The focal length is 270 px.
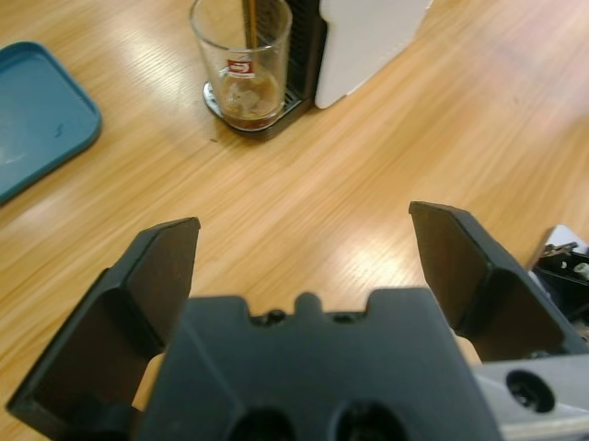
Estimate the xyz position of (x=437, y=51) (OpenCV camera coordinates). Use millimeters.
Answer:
(182, -249, 361)

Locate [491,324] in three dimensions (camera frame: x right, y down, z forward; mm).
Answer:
(54, 24, 76)

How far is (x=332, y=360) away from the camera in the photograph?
0.04 m

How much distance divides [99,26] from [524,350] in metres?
0.48

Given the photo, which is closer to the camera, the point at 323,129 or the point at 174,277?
the point at 174,277

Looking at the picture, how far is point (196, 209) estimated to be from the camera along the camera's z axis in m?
0.26

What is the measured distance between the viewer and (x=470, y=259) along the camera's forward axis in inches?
3.06

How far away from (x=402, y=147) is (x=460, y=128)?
0.08m

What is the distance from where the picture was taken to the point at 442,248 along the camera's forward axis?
9.3cm

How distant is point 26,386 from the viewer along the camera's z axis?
0.170 ft

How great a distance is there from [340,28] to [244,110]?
10.3cm

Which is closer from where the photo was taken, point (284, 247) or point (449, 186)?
point (284, 247)

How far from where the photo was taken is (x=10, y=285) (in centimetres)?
22.4

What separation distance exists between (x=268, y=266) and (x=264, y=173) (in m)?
0.10

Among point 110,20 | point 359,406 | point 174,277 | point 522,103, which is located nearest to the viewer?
point 359,406

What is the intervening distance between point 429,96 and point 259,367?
1.272ft

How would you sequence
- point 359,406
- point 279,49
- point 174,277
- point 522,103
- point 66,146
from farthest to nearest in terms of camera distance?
point 522,103 > point 66,146 > point 279,49 > point 174,277 > point 359,406

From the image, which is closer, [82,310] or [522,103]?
[82,310]

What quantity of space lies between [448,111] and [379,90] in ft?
0.29

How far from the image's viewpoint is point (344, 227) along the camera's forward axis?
27.2cm

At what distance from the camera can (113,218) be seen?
25.1 centimetres

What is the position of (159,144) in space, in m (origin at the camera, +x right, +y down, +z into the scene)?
(-0.144, -0.095, 0.278)

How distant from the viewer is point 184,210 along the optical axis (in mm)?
260
